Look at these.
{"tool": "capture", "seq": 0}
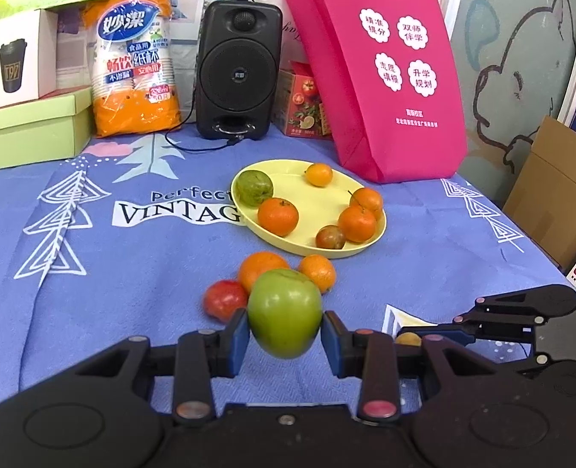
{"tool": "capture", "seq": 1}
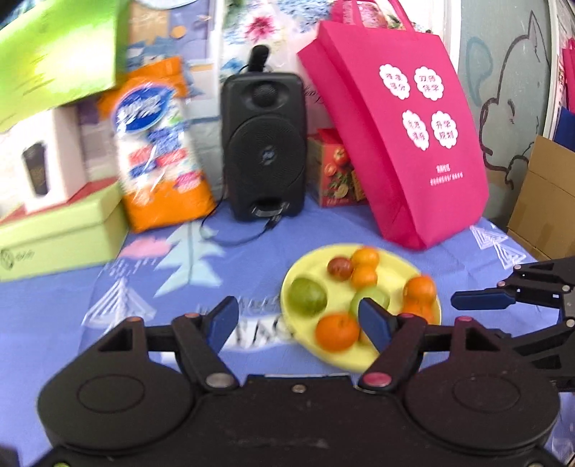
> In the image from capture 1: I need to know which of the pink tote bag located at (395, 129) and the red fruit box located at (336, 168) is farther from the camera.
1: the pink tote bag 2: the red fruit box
2
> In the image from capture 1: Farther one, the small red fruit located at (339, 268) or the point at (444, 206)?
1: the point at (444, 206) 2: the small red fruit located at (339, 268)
1
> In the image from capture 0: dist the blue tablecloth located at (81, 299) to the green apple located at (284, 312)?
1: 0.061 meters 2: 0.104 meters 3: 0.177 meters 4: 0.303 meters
3
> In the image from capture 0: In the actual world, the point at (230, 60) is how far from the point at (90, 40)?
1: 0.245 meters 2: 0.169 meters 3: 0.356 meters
1
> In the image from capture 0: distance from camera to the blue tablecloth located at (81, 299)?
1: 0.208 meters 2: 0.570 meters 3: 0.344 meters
1
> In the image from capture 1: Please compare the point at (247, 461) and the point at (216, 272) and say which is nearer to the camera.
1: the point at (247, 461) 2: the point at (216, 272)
1
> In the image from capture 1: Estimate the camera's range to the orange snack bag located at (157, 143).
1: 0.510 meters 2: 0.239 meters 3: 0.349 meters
3
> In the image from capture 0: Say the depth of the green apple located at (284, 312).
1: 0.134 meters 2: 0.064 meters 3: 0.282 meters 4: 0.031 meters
1
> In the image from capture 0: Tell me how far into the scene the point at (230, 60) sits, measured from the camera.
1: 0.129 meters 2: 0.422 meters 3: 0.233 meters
2
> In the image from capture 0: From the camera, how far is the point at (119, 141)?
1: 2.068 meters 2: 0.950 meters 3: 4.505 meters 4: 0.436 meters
4
